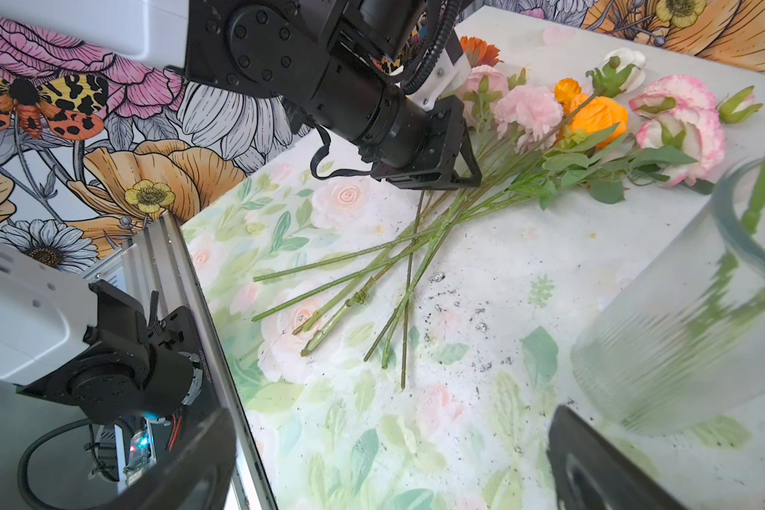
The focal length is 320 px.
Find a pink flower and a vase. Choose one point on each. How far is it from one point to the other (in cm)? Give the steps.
Pink flower: pixel (700, 122), depth ≈ 29.9 cm
Vase: pixel (725, 322), depth ≈ 13.4 cm
Offset in the image plane ≈ 20.5 cm
Depth offset = 29.9 - 13.4 = 16.5 cm
Distance = √(offset in the image plane² + depth offset²) = √(20.5² + 16.5²) = 26.3 cm
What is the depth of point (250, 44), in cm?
17.3
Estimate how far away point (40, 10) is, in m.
0.136
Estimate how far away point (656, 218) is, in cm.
32.7
